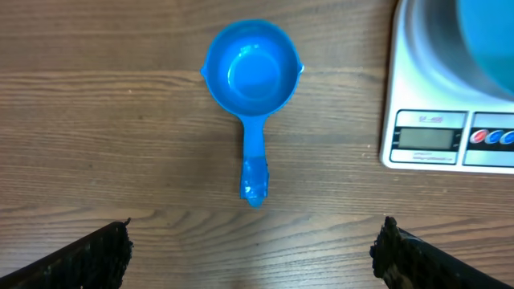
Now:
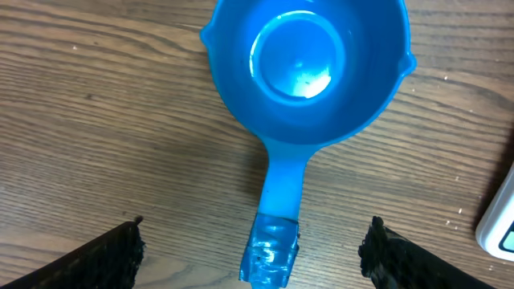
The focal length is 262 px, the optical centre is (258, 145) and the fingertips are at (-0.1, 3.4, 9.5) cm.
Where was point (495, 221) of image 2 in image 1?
[384, 146]
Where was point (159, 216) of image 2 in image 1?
[189, 183]
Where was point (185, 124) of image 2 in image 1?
[198, 123]
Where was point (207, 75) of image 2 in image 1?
[206, 93]
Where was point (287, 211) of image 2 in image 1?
[258, 152]
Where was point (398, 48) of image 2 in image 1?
[295, 61]
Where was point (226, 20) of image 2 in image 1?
[212, 62]
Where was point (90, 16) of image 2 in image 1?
[137, 72]
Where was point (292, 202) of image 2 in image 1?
[259, 147]
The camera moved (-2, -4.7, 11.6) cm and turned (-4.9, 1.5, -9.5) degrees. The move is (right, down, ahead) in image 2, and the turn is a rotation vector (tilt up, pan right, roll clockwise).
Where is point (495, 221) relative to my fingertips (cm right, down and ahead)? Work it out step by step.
Same point in image 1: (384, 146)
Lens distortion: small
With the camera's turn undone = (384, 146) rotated by (4.9, -1.5, 9.5) degrees = (376, 144)
Disparity in x = 376 − 495 = -119 px
Pixels from centre = 376 − 258 = 118 px
Depth = (focal length × move right − pixels from centre × move ahead) / disparity = (262 × (-2) − 118 × 11.6) / (-119) = (-524 − 1368.8) / (-119) = -1892.8 / (-119) = 15.9 cm
Right of the camera ≈ 14.6 cm
Down from the camera ≈ 4.7 cm
Offset = (right, down, depth) − fingertips = (14.6, 4.7, 15.9) − (-0.1, 3.4, 9.5) = (14.7, 1.3, 6.4) cm
Would the fingertips close on that exact spot? no
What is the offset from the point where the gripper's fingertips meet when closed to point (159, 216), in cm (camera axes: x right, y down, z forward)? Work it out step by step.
Same point in image 1: (189, 183)
Lens distortion: small
With the camera's turn undone = (189, 183) rotated by (4.9, -1.5, 9.5) degrees = (179, 148)
Disparity in y = 148 − 216 = -68 px
Pixels from centre = 148 − 145 = 3 px
Depth = (focal length × move down − pixels from centre × move ahead) / disparity = (262 × (-4.7) − 3 × 11.6) / (-68) = (-1231.4 − 34.8) / (-68) = -1266.2 / (-68) = 18.6 cm
Right of the camera = (x − centre x) × depth / focal length = (159 − 258) × 18.6 / 262 = -7.0 cm
Down from the camera = (y − centre y) × depth / focal length = (216 − 145) × 18.6 / 262 = 5.0 cm
Offset = (right, down, depth) − fingertips = (-7.0, 5.0, 18.6) − (-0.1, 3.4, 9.5) = (-6.9, 1.6, 9.1) cm
Would the fingertips close on that exact spot? no
